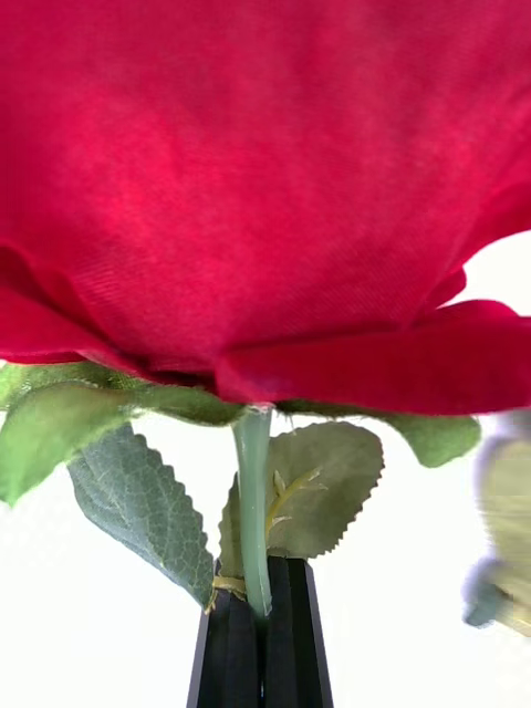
camera depth of the surface at (32, 651) - 0.208 meters.
distance from camera to the surface at (118, 666) - 0.208 meters.
distance camera to the surface at (355, 659) - 0.195 meters.
